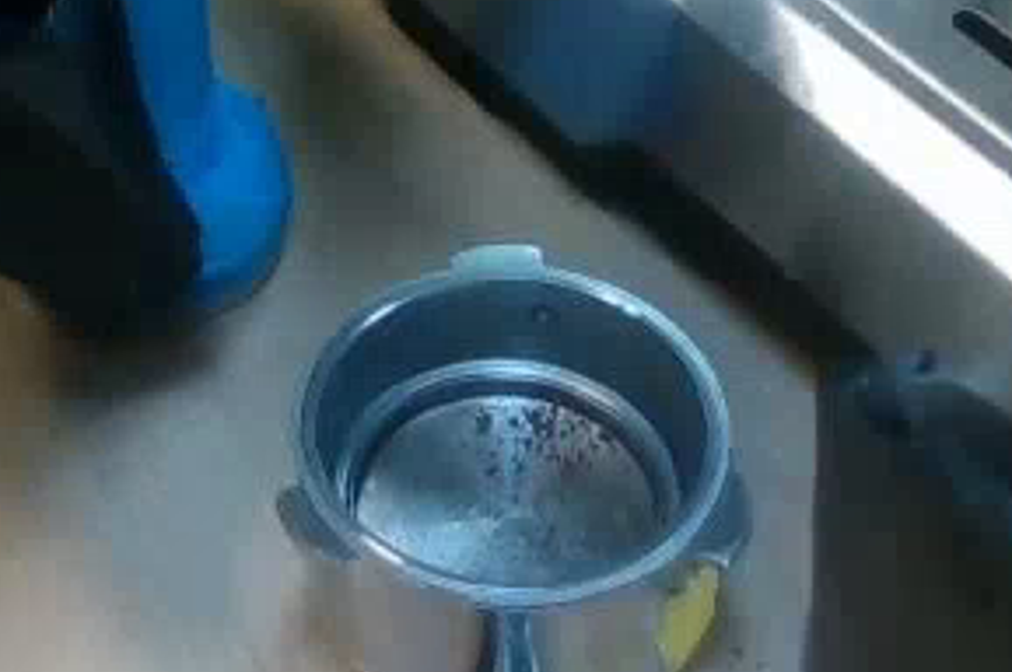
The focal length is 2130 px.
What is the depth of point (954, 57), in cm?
31.3
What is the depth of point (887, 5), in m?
0.320
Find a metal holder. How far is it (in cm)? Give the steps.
Position in the image: (523, 512)
Edges: (349, 631), (745, 500)
Apparent size = √((745 - 349)² + (631 - 500)²) = 417 px
Real size ≈ 5.5 cm
Distance = focal length · real size / apparent size = 2130 · 5.5 / 417 = 28.1 cm
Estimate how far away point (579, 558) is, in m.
0.298
